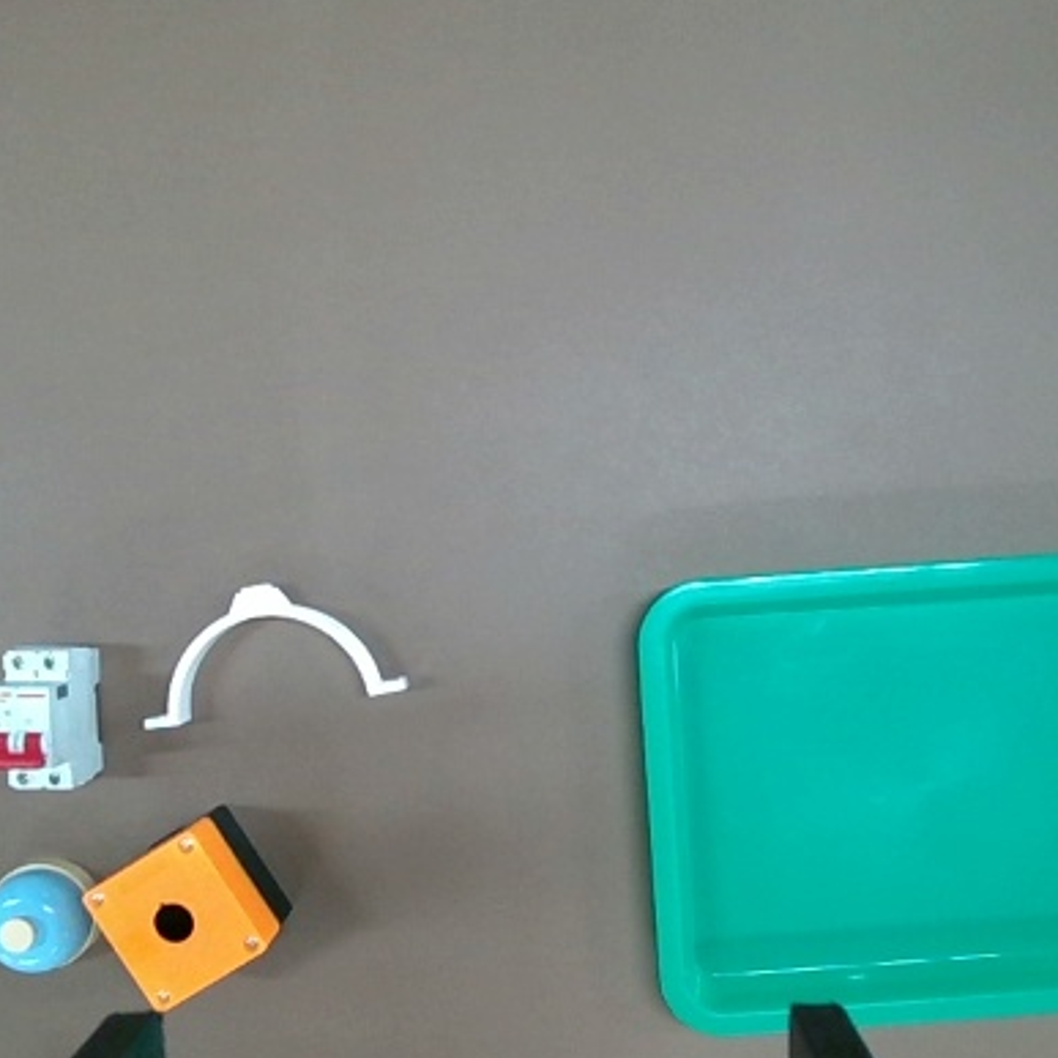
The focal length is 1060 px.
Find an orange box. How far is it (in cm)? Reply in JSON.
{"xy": [198, 909], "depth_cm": 56.4}
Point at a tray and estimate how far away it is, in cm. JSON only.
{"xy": [939, 785], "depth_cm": 62.0}
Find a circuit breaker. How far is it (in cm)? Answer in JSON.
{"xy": [39, 717], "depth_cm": 55.5}
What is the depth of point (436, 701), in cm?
61.8
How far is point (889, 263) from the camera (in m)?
0.59
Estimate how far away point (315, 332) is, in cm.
60.0
